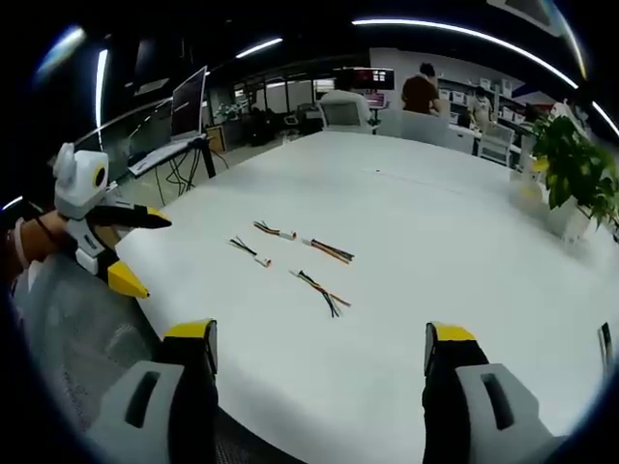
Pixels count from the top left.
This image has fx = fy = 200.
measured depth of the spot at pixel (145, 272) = 28 centimeters.
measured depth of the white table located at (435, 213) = 36 centimeters.
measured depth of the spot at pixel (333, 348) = 18 centimeters.
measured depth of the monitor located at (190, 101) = 51 centimeters.
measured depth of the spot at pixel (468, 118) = 332 centimeters.
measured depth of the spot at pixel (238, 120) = 443 centimeters.
